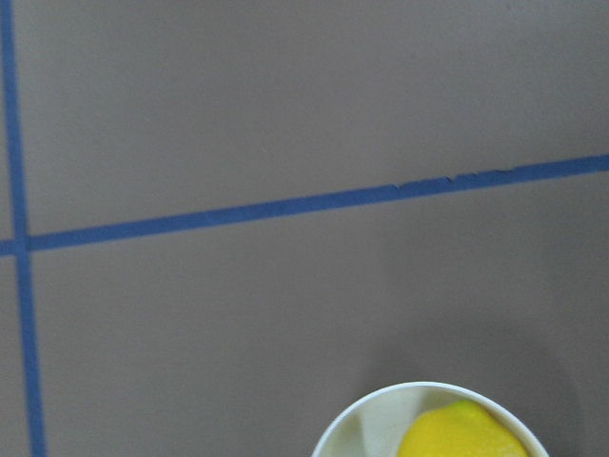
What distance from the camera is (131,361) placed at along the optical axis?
268mm

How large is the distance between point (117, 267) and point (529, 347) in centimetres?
25.0

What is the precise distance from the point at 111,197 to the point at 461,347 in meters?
0.23

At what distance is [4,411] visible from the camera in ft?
0.88

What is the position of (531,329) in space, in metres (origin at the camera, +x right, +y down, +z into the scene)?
(0.130, 0.057, 0.253)

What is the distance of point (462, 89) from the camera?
274 millimetres

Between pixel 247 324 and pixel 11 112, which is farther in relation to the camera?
pixel 11 112

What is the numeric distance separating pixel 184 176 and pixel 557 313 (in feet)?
0.78

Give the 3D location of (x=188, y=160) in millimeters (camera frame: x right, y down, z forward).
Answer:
(-74, -45, 281)

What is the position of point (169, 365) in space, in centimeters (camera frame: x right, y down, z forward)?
(-8.1, 8.1, 26.6)

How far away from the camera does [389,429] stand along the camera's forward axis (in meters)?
0.24

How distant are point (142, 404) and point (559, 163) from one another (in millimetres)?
288

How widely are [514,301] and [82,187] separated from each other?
0.27 m

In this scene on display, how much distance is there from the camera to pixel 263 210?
274mm

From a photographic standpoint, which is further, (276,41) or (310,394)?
(276,41)

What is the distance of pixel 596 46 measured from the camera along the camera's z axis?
0.894 feet

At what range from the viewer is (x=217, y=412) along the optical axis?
10.26 inches

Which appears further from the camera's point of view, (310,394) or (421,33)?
(421,33)

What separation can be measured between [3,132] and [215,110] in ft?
0.47

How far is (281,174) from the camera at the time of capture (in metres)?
0.28

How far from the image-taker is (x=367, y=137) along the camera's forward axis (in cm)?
27.5
